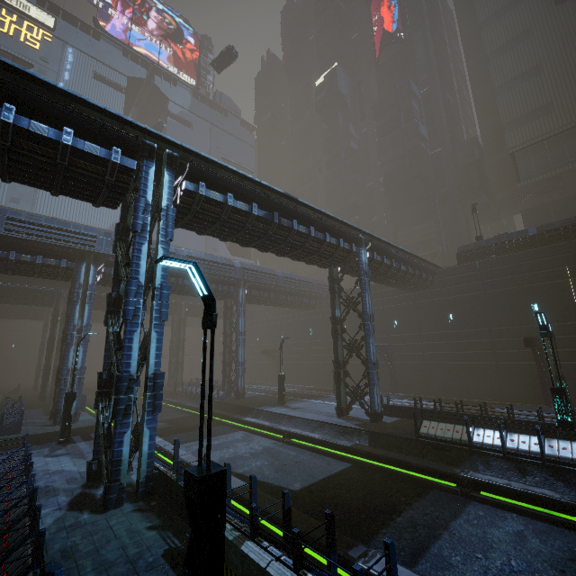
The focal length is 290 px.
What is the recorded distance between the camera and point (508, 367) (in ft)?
76.3

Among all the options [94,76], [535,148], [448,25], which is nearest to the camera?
[535,148]

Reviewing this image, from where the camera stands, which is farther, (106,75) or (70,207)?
(106,75)

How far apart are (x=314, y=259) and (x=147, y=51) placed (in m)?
64.9

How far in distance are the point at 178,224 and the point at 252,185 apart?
12.9 feet

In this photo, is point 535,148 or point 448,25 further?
point 448,25

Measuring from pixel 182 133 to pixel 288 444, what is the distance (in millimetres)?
61508

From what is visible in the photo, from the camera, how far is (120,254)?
36.2 ft

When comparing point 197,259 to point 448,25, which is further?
point 448,25

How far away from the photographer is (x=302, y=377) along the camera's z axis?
39875mm

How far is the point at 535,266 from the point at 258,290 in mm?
24917

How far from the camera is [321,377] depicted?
123ft

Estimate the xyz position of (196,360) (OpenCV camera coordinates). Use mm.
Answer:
(-20151, 15982, 63531)

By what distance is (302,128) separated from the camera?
230 feet

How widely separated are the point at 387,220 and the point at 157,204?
45617mm

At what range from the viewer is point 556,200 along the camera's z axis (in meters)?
34.0

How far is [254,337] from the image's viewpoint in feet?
162

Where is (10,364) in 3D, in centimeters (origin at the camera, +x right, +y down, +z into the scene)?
(-5739, 1572, 5953)

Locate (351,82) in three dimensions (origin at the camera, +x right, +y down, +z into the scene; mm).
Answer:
(13198, -42777, 59906)

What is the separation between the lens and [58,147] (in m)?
9.03

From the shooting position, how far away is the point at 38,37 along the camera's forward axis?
44.0 metres

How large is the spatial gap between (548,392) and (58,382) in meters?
35.7

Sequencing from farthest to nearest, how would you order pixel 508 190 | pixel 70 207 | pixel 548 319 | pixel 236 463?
pixel 70 207 > pixel 508 190 > pixel 548 319 > pixel 236 463
